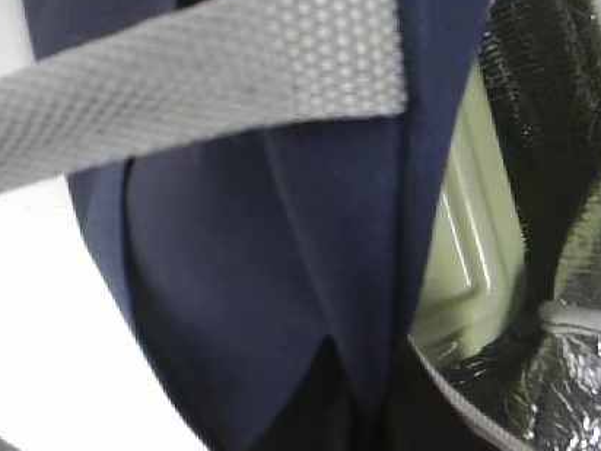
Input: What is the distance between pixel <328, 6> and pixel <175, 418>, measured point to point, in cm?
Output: ~24.5 cm
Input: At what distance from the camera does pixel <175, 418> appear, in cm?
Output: ~29.9 cm
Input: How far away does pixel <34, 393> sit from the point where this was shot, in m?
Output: ~0.288 m
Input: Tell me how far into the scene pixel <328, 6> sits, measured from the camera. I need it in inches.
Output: ~3.3 in
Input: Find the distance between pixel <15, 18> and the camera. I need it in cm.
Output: ~27.0 cm
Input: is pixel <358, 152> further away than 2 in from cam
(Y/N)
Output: Y
